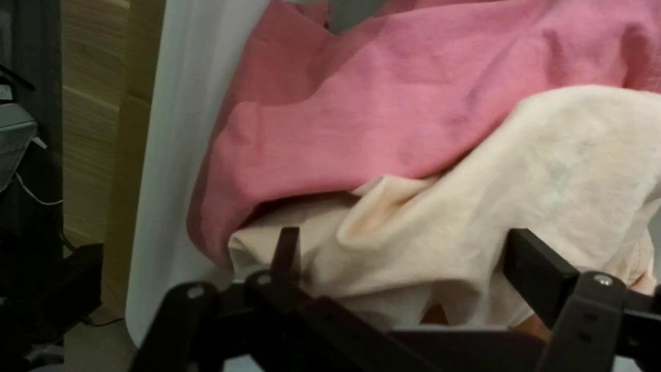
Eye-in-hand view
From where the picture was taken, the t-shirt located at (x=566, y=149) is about fifteen centimetres away.
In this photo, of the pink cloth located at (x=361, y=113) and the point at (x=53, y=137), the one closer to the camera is the pink cloth located at (x=361, y=113).
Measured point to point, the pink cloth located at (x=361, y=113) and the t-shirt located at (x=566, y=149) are eight centimetres apart.
